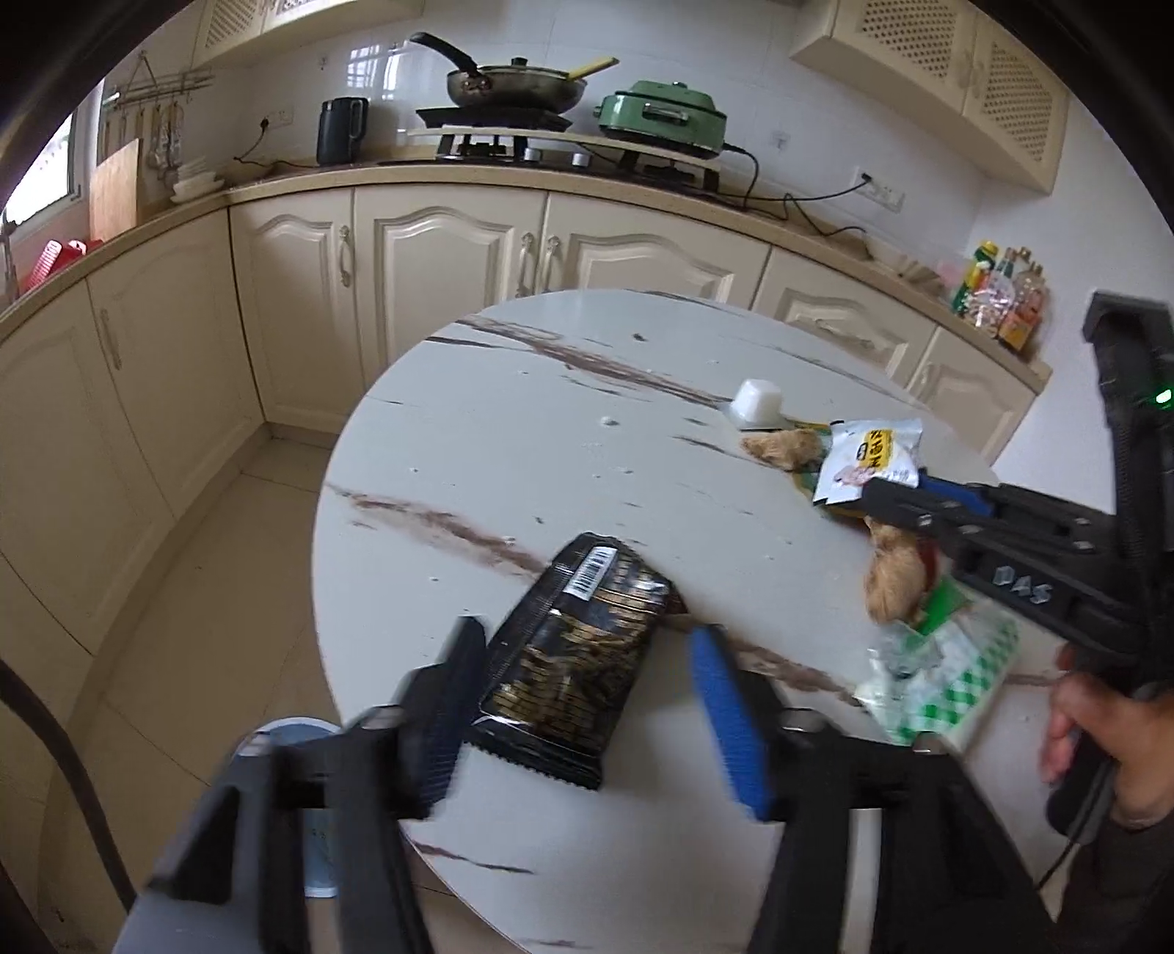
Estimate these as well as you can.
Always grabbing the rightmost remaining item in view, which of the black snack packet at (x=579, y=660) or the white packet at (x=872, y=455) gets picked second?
The black snack packet.

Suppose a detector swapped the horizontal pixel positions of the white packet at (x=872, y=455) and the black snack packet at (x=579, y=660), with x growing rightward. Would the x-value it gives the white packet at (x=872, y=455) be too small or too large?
Too small.

